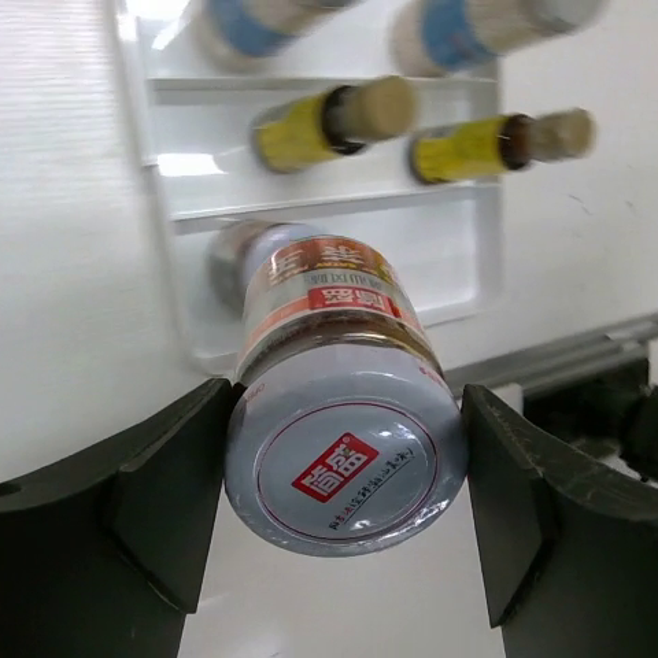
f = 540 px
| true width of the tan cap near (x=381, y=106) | 3.5 cm. |
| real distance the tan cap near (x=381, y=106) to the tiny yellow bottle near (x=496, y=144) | 12.6 cm. |
